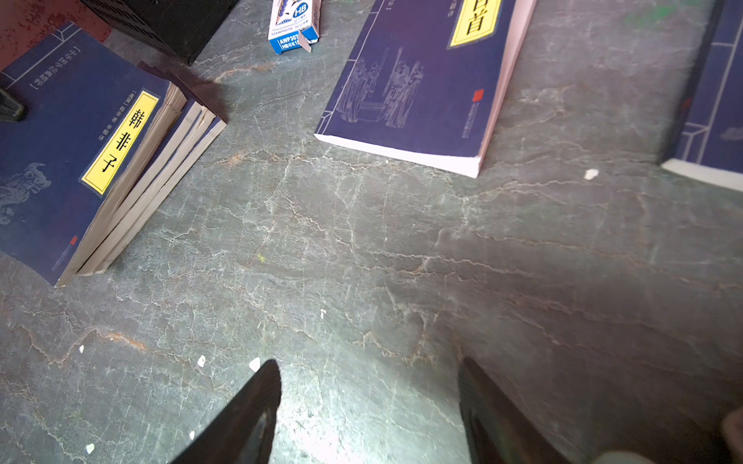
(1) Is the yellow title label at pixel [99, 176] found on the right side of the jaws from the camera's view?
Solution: Nope.
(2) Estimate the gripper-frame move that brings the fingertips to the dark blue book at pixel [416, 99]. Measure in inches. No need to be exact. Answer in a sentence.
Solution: Relative to the jaws and in their own frame, the dark blue book at pixel [416, 99] is 1 inch right, 3 inches up and 6 inches forward.
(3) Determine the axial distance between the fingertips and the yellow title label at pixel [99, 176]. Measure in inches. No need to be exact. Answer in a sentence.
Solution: The forward distance from the fingertips along the gripper's pointing direction to the yellow title label at pixel [99, 176] is 6 inches.
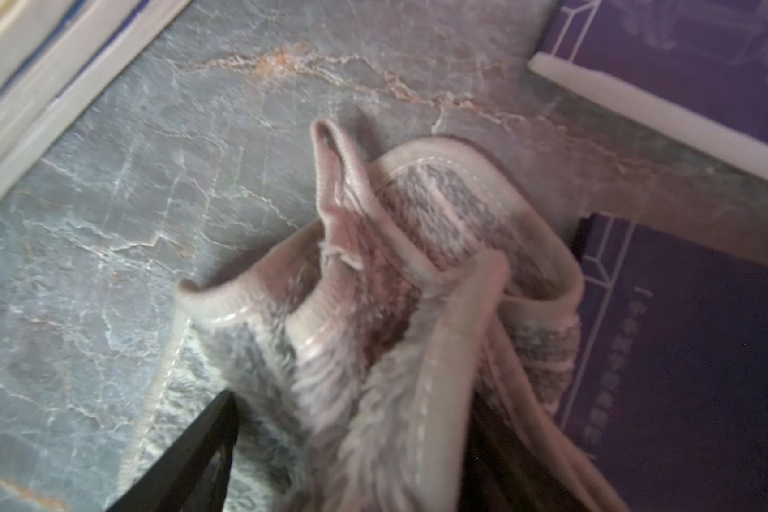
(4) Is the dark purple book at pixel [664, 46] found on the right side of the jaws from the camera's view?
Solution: Yep.
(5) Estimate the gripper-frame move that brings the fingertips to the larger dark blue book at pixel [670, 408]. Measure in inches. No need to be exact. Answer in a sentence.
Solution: Relative to the jaws and in their own frame, the larger dark blue book at pixel [670, 408] is 4 inches right, 0 inches up and 0 inches back.
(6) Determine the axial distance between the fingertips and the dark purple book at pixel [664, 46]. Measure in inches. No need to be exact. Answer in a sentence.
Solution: The forward distance from the fingertips along the gripper's pointing direction to the dark purple book at pixel [664, 46] is 2 inches.
